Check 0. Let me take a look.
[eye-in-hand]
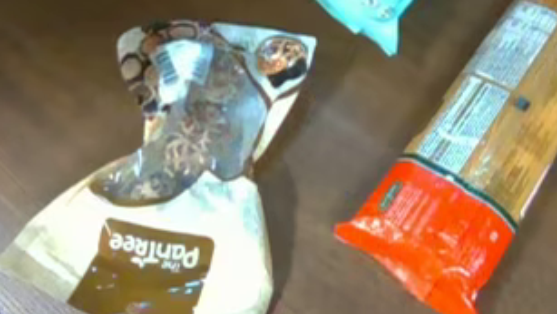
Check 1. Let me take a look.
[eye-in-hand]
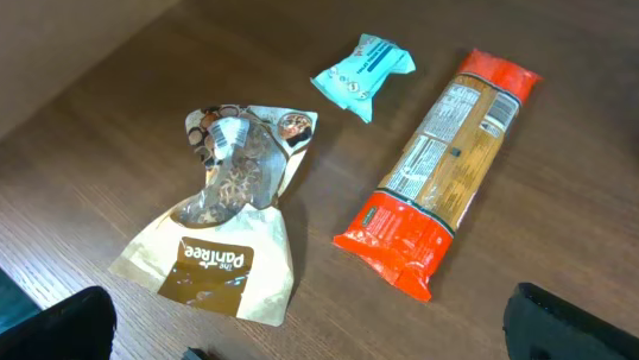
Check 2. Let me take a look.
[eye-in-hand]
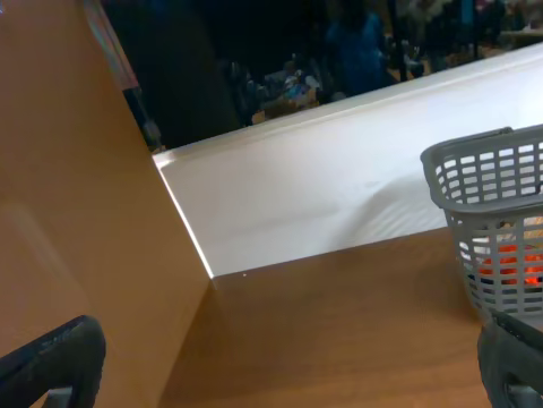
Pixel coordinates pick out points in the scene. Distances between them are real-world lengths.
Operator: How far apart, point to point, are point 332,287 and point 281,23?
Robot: about 65.1 cm
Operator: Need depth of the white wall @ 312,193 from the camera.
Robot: about 95.5 cm
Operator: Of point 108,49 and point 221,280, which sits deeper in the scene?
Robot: point 221,280
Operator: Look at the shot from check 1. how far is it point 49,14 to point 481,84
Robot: about 49.5 cm
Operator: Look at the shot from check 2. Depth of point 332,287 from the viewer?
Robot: about 88.1 cm
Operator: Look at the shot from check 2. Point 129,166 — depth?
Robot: about 86.5 cm
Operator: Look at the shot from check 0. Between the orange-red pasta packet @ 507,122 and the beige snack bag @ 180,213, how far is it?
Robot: about 21.8 cm
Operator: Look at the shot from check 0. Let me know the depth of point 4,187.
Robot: about 41.8 cm
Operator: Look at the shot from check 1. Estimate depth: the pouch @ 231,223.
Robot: about 35.9 cm
